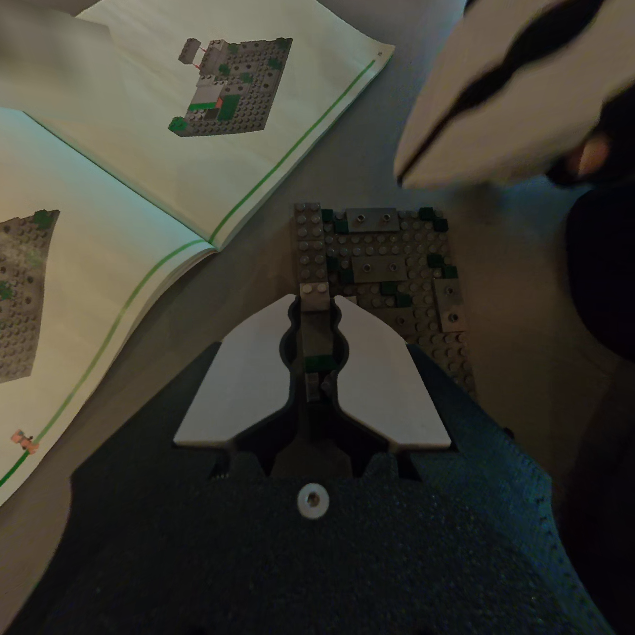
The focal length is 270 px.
Measured from the camera, point 383,171 is 17.9 cm away.
Measured from the camera, point 287,140 is 17.4 cm away.
Measured from the camera, the grey table at 343,165 is 17.7 cm away.
Measured from the camera, point 556,129 is 8.1 cm away.
